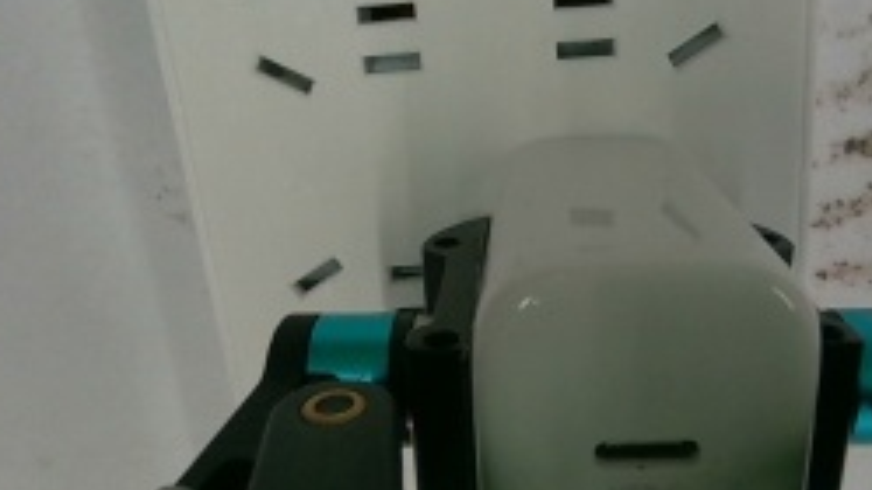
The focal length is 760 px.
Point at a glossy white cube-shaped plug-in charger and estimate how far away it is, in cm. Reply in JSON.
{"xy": [649, 344], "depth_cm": 6.5}
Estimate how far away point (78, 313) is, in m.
0.142
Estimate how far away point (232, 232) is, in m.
0.107
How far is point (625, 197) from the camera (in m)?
0.075
